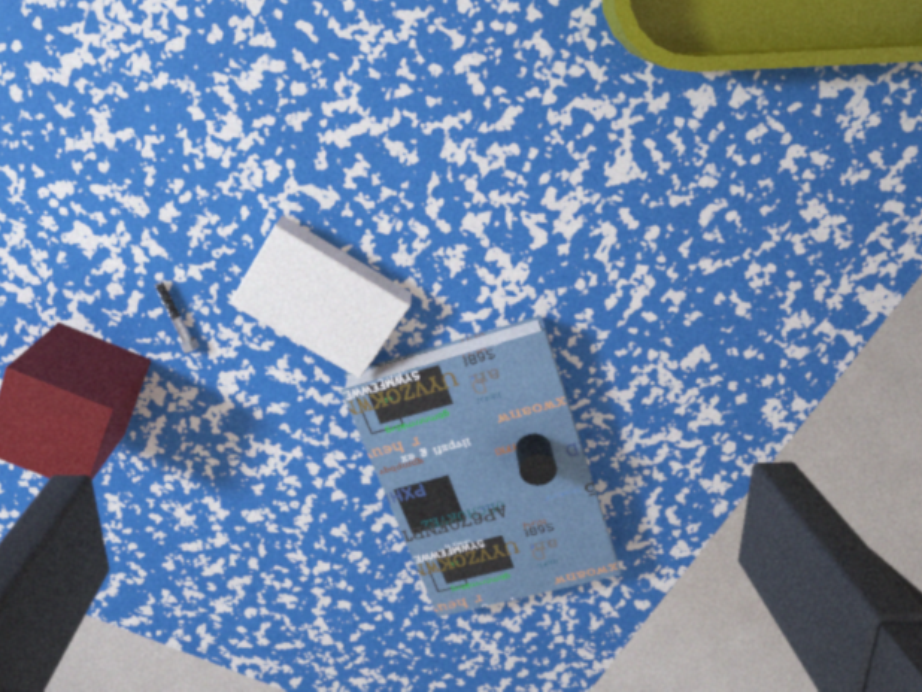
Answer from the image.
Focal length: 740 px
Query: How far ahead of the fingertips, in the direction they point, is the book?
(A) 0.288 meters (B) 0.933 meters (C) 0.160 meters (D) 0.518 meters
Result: (A) 0.288 meters
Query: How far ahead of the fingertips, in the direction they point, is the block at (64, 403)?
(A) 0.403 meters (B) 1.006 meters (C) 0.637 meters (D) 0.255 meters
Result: (D) 0.255 meters
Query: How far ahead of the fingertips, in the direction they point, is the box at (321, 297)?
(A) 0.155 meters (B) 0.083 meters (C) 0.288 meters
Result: (C) 0.288 meters
